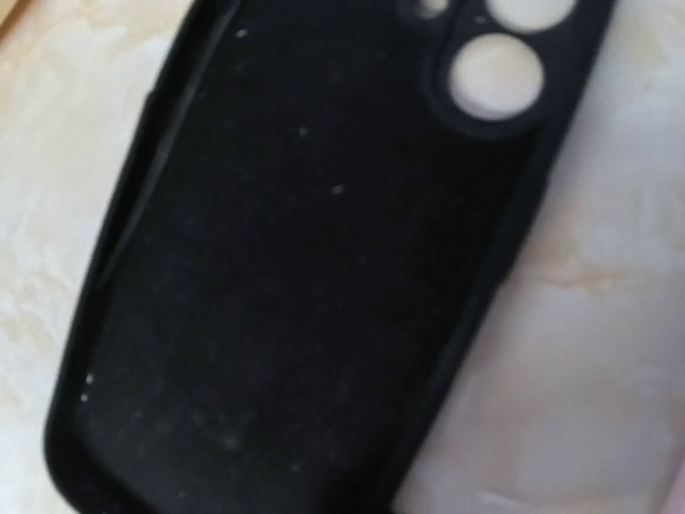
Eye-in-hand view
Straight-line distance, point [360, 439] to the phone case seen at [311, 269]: 1.3 inches.
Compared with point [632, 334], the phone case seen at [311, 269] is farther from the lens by 0.8 inches.
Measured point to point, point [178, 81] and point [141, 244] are 1.5 inches apart.
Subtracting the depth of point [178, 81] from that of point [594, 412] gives -1.2 inches.
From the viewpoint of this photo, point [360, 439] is 3.9 inches away.
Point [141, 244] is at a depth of 4.7 inches.
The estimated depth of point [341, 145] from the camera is 4.0 inches.
